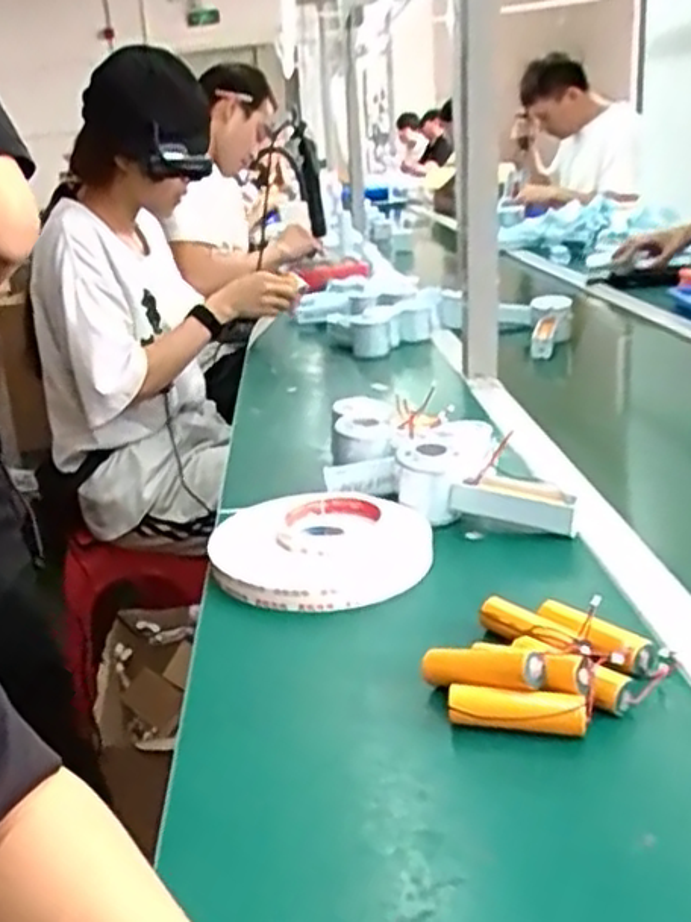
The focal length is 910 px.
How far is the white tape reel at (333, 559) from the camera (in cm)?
72.5
